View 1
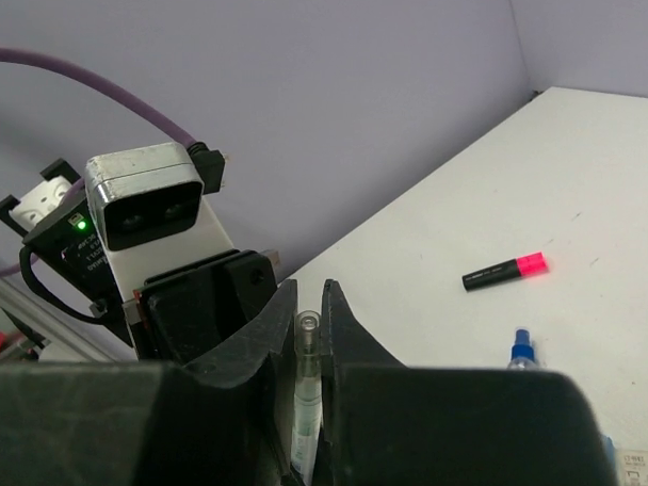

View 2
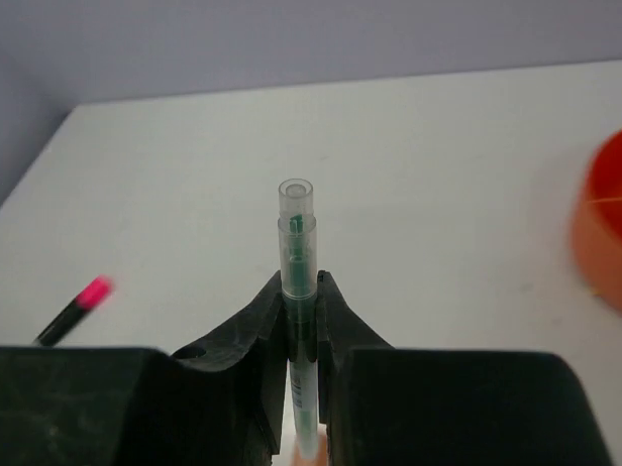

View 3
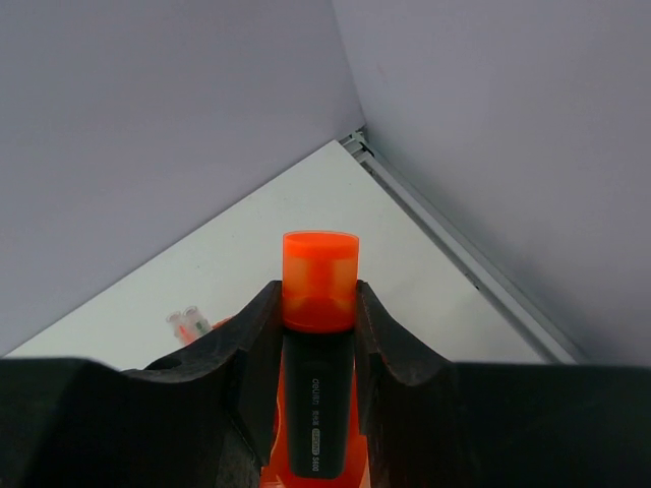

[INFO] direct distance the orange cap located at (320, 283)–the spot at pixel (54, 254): 374 millimetres
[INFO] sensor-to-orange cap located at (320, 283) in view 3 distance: 126 millimetres
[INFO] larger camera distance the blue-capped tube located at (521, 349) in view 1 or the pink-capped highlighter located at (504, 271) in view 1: The pink-capped highlighter
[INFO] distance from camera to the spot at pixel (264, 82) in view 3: 377 millimetres
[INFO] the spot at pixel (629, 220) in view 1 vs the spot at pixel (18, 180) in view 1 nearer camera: The spot at pixel (629, 220) in view 1
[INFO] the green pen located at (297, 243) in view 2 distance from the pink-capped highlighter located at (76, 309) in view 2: 482 millimetres
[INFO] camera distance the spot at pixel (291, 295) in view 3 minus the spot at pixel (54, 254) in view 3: -257 millimetres
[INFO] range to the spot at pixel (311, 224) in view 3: 417 millimetres
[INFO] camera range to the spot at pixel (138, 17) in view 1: 576 millimetres
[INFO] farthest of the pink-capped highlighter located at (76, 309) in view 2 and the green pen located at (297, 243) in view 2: The pink-capped highlighter
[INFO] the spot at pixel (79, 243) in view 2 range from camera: 564 millimetres
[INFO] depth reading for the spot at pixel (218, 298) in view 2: 443 millimetres
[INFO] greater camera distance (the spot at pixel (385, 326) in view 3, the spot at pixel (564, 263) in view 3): The spot at pixel (564, 263) in view 3
